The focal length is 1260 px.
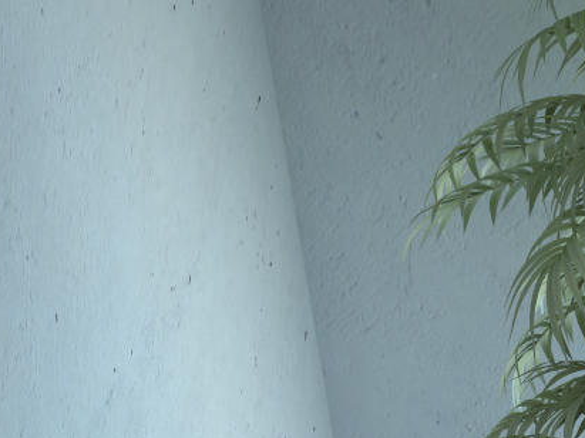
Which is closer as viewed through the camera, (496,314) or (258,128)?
(258,128)

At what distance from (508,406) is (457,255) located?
42 centimetres

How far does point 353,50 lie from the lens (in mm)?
2550

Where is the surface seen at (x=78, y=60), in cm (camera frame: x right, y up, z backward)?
(-32, 24, -193)

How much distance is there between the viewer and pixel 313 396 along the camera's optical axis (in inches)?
118

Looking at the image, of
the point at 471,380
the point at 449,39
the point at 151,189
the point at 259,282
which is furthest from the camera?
the point at 471,380

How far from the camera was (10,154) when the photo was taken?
1769 mm

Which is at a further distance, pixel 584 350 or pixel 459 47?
pixel 584 350

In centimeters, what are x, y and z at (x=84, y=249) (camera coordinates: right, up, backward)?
(-33, -5, -197)

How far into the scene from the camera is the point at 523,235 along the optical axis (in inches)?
104

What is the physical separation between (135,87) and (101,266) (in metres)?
0.31

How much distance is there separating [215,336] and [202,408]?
14 centimetres

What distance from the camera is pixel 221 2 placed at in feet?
7.86

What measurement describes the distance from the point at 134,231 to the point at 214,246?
33cm

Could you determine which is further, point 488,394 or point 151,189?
point 488,394

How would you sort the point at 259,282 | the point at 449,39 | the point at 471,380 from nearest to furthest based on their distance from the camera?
the point at 449,39 → the point at 259,282 → the point at 471,380

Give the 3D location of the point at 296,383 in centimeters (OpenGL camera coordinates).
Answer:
(1, -38, -289)

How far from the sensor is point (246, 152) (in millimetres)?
2544

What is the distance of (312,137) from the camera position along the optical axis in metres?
2.69

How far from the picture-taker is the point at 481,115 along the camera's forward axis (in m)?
2.53

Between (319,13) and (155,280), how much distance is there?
0.67m

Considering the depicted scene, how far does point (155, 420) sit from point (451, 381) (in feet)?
3.05

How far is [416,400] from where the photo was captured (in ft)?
9.82
